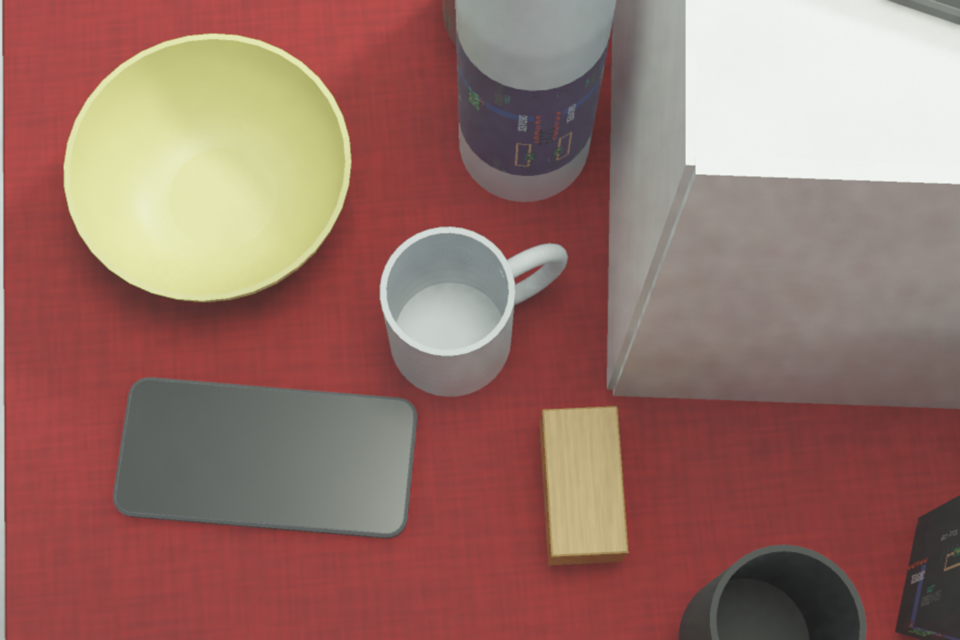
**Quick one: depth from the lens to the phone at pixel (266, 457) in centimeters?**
81.6

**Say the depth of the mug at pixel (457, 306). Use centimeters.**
84.5

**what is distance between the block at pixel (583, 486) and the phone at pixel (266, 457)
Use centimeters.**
17.4

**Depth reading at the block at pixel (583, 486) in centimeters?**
78.2

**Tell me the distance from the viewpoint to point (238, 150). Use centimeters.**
87.1

